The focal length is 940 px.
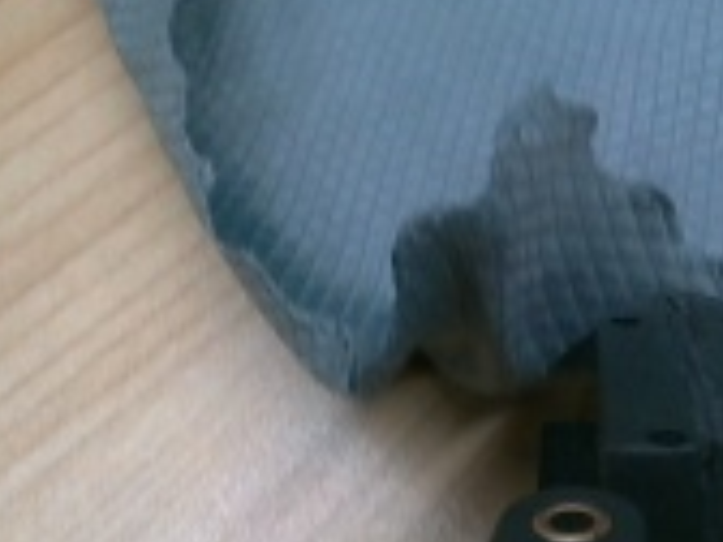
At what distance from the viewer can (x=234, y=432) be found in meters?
0.127

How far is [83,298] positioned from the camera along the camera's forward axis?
0.468 ft

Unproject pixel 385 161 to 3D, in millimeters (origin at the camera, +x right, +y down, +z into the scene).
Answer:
(4, -14, 126)

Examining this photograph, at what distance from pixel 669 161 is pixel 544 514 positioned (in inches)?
2.40

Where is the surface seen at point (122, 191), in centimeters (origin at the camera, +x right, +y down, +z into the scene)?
(-3.4, -1.1, 15.0)

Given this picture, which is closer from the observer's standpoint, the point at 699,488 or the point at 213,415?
the point at 699,488

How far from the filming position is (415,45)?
139mm

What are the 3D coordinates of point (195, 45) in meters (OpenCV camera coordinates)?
(-0.023, -0.033, 0.149)

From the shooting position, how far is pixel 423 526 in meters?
0.114

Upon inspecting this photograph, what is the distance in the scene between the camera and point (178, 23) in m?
0.153

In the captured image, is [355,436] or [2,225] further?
[2,225]

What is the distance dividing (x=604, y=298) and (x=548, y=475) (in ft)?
0.075

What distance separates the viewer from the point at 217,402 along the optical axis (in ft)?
0.425

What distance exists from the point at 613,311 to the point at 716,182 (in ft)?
0.089

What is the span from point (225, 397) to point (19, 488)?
1.10 inches

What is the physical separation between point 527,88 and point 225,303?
1.98 inches

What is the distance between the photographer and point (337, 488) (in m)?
0.120

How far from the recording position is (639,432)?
7.6 centimetres

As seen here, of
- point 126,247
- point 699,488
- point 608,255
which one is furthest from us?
point 126,247

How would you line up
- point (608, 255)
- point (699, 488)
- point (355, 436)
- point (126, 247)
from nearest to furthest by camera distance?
point (699, 488)
point (608, 255)
point (355, 436)
point (126, 247)

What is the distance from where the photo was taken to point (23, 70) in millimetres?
166

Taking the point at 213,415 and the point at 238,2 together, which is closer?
the point at 213,415
